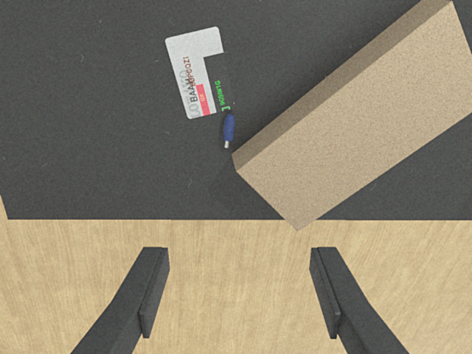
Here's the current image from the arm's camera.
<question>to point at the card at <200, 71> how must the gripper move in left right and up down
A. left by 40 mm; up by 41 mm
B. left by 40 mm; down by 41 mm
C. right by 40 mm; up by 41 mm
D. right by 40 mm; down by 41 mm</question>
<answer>A. left by 40 mm; up by 41 mm</answer>
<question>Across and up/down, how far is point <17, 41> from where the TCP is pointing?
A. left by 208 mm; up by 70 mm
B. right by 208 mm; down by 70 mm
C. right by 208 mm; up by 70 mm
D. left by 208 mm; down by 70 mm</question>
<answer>A. left by 208 mm; up by 70 mm</answer>
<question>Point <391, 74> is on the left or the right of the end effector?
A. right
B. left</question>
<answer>A. right</answer>
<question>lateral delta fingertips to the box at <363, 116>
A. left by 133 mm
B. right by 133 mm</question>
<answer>B. right by 133 mm</answer>
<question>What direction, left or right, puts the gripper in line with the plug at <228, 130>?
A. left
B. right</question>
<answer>A. left</answer>
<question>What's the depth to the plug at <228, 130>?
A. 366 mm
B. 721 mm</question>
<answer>A. 366 mm</answer>
